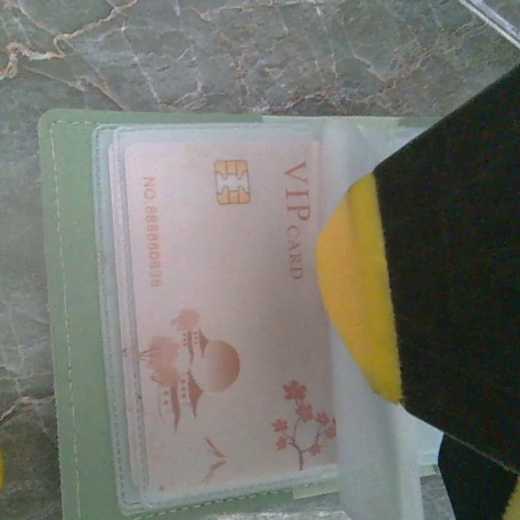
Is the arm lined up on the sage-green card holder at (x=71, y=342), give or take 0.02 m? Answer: no
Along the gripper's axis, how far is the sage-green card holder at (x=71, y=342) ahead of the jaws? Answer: 19 mm
